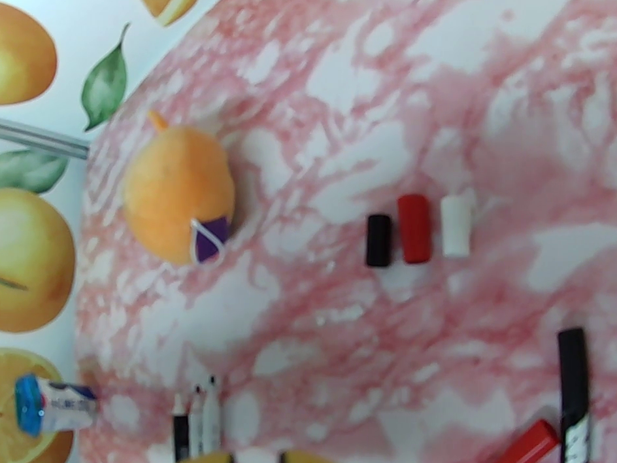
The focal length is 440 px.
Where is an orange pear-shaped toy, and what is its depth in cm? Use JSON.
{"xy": [174, 197], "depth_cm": 31.2}
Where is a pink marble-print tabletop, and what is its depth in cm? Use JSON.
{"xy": [455, 72], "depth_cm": 23.1}
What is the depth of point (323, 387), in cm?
27.7
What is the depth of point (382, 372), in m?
0.245
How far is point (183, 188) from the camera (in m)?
0.312
